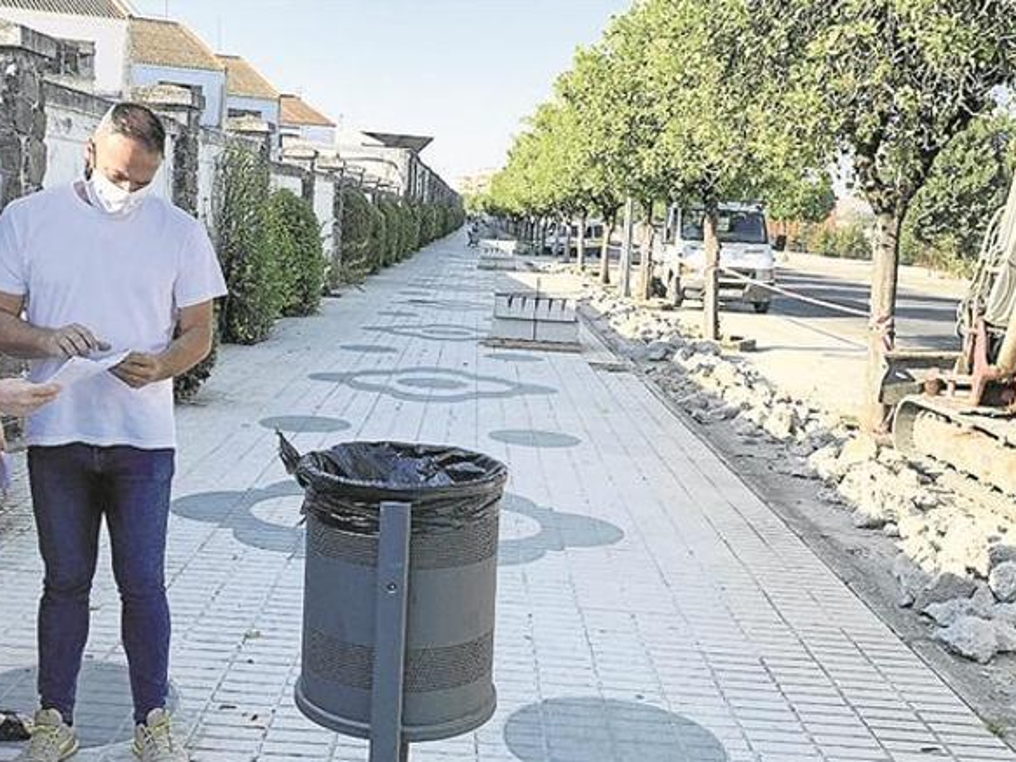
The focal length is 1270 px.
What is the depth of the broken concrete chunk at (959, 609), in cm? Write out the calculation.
Edges: (931, 619), (994, 599)
True size ≈ 32.0 cm
Apparent size = sqrt((994 - 931)^2 + (619 - 599)^2) = 66 px
Distance from the camera = focal length * true size / apparent size = 1270 * 32.0 / 66 = 615.8 cm
